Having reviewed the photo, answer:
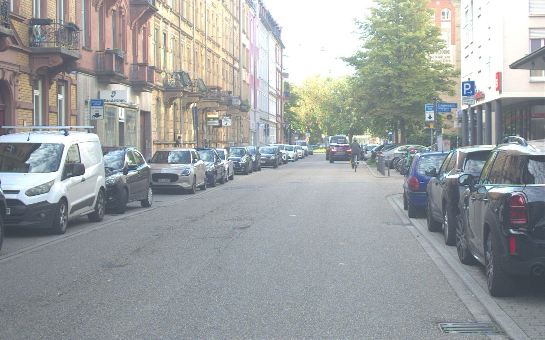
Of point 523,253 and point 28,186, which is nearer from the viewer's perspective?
point 523,253

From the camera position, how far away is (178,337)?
25.2 ft

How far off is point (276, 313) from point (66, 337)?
201 centimetres

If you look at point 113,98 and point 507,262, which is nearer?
point 507,262

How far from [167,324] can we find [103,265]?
4343mm

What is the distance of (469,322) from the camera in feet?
28.4

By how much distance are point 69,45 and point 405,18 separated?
37755 mm

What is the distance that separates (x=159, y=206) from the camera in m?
24.1

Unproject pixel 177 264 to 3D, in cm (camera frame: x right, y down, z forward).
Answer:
(-117, 122, 1223)

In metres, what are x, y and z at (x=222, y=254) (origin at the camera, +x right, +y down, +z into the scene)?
(-0.65, 1.19, 13.14)

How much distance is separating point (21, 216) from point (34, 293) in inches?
248

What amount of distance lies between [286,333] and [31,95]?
22707 millimetres

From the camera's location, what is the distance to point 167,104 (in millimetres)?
50548

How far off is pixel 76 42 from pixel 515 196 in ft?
75.5

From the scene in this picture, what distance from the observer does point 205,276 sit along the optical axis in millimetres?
11069

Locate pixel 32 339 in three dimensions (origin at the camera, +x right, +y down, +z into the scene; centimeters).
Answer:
(-187, 135, 763)

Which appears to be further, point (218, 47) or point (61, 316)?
point (218, 47)

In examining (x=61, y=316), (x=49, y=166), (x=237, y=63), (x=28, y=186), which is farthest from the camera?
(x=237, y=63)

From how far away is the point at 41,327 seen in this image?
8.09m

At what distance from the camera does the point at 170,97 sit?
167 feet

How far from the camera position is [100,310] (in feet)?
29.3

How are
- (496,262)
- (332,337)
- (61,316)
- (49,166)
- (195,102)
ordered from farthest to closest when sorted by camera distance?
1. (195,102)
2. (49,166)
3. (496,262)
4. (61,316)
5. (332,337)

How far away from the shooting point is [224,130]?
71.9 m
